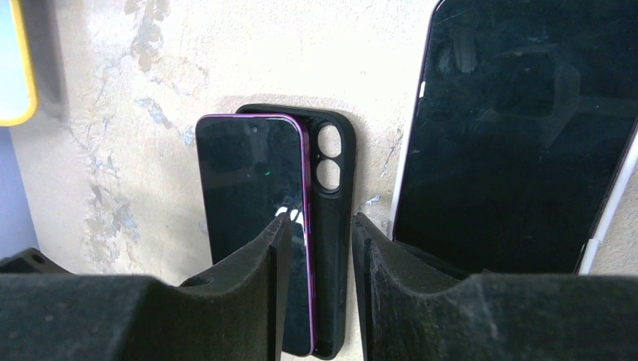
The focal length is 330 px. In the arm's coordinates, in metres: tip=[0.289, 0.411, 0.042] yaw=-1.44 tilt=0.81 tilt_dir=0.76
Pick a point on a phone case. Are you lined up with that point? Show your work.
Phone case: pixel (331, 202)
Spot straight below the gripper: (342, 206)
Gap right in the picture ~ -0.007 m
Gap up in the picture ~ 0.002 m
Picture right, in the arm's axes = (cos(yaw), sin(yaw)) = (cos(-1.44), sin(-1.44)) = (0.130, -0.991)
Picture up, in the arm's axes = (-sin(yaw), cos(yaw)) = (0.991, 0.130)
Move = gap right * picture right + gap up * picture up = -0.007 * (0.130, -0.991) + 0.002 * (0.991, 0.130) = (0.001, 0.007) m
Target = tip + move = (0.289, 0.411) + (0.001, 0.007) = (0.290, 0.418) m
Distance to move = sqrt(0.001**2 + 0.007**2) = 0.007 m
Lined up (within 0.02 m)? 0.007 < 0.02, so yes
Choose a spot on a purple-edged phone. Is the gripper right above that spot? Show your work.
Purple-edged phone: pixel (251, 144)
Spot straight below the gripper: (342, 206)
Gap right in the picture ~ -0.049 m
Gap up in the picture ~ 0.030 m
Picture right, in the arm's axes = (cos(yaw), sin(yaw)) = (cos(-1.44), sin(-1.44)) = (0.130, -0.991)
Picture up, in the arm's axes = (-sin(yaw), cos(yaw)) = (0.991, 0.130)
Move = gap right * picture right + gap up * picture up = -0.049 * (0.130, -0.991) + 0.030 * (0.991, 0.130) = (0.023, 0.052) m
Target = tip + move = (0.289, 0.411) + (0.023, 0.052) = (0.312, 0.463) m
Distance to move = sqrt(0.023**2 + 0.052**2) = 0.057 m
Lined up (within 0.02 m)? 0.057 >= 0.02, so no
